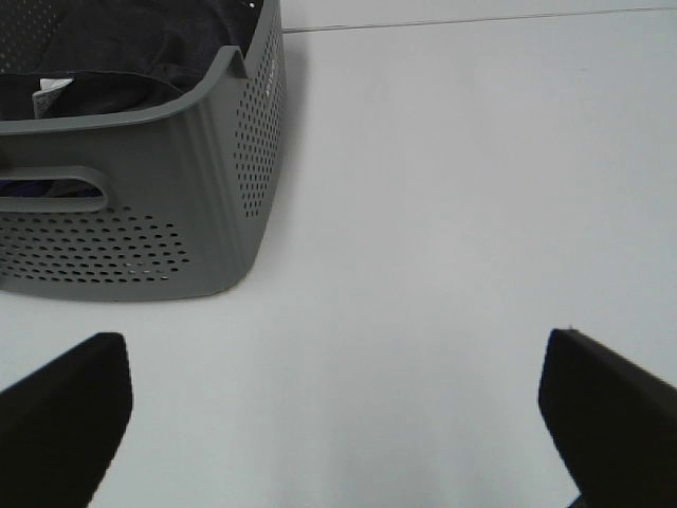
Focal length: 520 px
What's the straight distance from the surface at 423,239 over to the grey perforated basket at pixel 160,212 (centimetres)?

22.4

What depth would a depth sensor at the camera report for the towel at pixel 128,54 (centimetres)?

51.0

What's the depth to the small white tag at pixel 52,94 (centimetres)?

39.7

